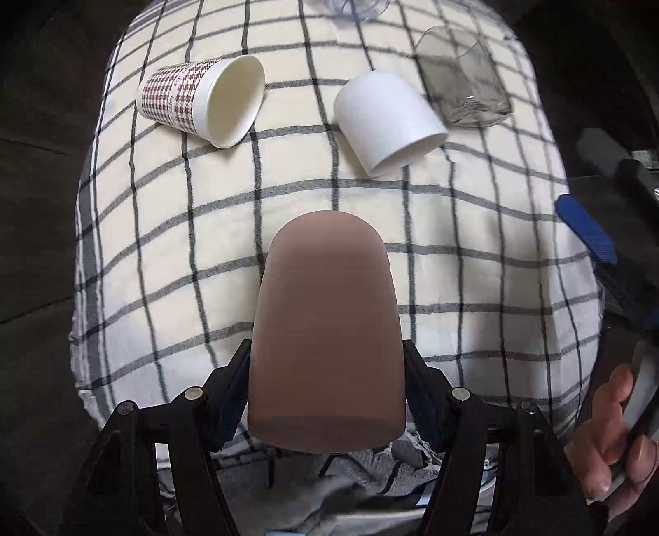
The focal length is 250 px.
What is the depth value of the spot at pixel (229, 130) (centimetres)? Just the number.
15.9
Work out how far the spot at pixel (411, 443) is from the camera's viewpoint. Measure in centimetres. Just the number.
22.4
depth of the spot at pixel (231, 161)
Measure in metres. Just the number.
0.179
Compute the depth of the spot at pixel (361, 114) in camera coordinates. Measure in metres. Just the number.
0.133
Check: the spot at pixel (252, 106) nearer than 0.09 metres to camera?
No
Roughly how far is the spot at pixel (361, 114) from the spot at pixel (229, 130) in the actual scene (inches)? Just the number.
4.0
